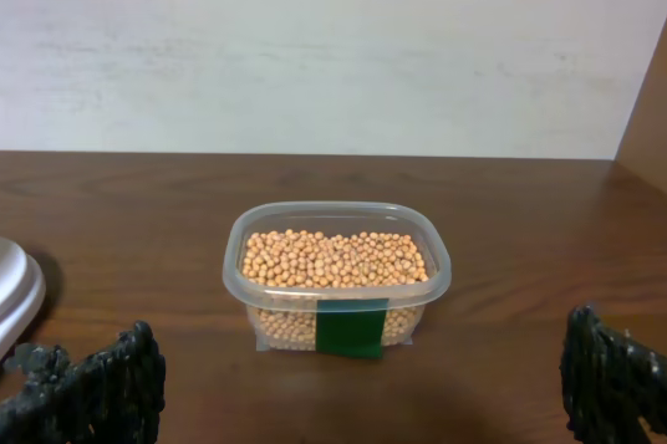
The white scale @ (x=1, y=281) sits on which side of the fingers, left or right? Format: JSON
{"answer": "left"}
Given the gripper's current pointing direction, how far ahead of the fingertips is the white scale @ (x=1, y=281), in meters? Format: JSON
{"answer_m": 0.170}
